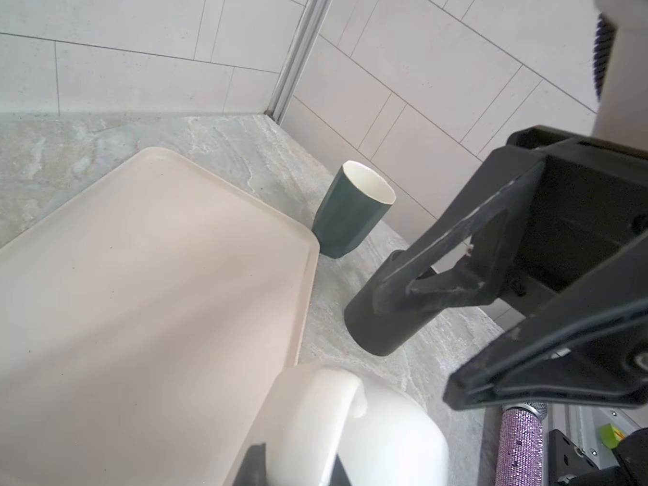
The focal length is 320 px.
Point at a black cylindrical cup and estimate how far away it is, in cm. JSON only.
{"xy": [358, 200], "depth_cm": 40.4}
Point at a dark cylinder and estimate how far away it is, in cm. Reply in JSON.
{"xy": [377, 332], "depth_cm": 37.6}
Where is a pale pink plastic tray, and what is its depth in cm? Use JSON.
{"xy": [76, 378], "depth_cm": 23.6}
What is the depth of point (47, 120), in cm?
39.7
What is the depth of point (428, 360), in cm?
42.9
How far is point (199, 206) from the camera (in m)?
0.41
